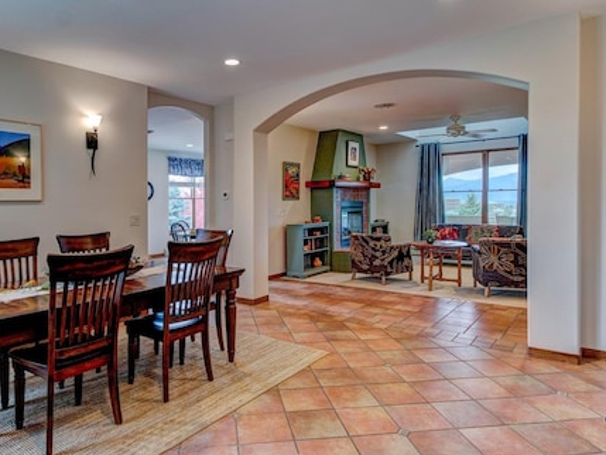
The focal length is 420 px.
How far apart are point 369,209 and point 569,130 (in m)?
5.86

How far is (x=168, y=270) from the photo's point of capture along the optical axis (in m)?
2.55

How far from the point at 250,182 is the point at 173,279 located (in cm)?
260

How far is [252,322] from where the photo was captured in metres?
4.47

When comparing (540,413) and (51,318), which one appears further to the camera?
(540,413)

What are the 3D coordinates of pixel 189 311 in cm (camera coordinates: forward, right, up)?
(283, -78, -58)

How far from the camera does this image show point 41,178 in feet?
12.2

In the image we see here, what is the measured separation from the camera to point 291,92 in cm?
479

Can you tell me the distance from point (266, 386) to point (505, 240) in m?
4.08

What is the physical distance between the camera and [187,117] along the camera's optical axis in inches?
255

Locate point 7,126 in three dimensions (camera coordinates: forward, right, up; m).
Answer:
(3.44, -2.61, 0.89)

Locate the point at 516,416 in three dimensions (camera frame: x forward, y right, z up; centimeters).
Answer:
(264, 123, -110)

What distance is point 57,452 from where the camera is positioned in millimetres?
2021

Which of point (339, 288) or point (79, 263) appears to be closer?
point (79, 263)

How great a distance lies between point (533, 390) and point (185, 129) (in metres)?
6.50

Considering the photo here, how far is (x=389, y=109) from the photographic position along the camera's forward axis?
21.4 ft

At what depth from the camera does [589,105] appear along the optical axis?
3.49 meters

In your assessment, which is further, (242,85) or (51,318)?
(242,85)

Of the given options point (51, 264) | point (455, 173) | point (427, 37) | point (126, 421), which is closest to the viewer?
point (51, 264)

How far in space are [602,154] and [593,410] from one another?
1.88m

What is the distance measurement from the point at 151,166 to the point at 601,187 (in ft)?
29.1

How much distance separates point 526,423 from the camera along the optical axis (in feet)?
8.40

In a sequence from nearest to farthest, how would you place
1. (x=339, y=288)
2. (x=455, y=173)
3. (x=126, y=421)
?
(x=126, y=421) < (x=339, y=288) < (x=455, y=173)
